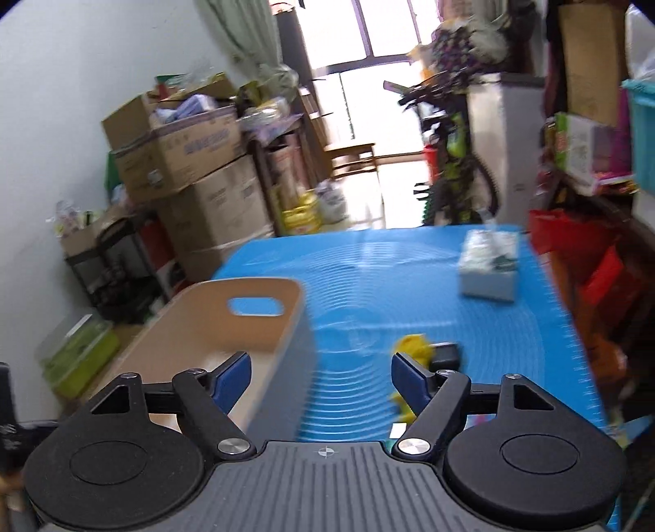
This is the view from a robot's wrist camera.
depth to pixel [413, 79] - 241 cm
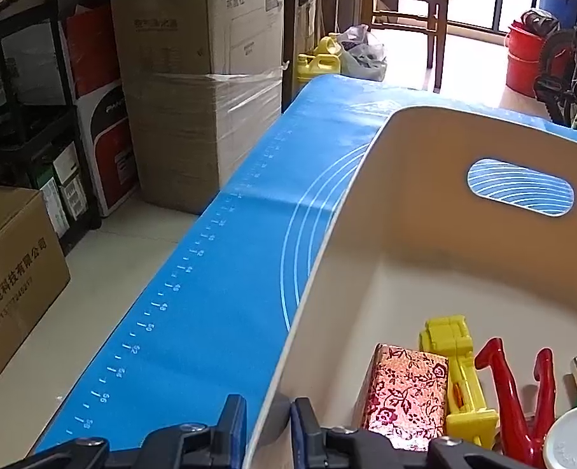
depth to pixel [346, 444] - 9 cm
